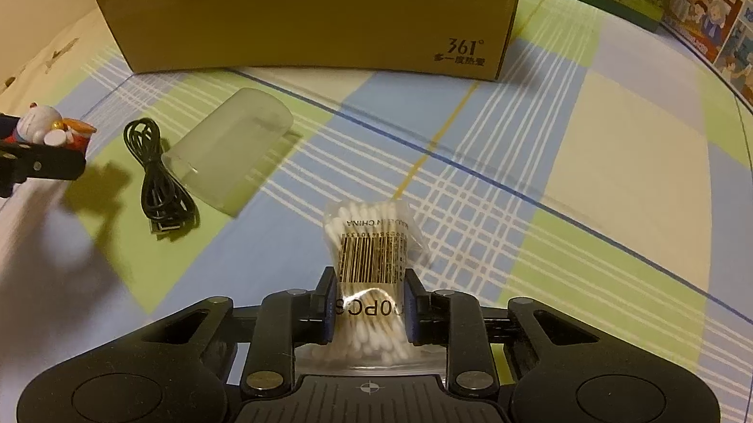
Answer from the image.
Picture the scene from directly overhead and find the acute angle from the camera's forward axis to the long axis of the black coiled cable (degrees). 37 deg
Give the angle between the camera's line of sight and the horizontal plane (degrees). 60 deg
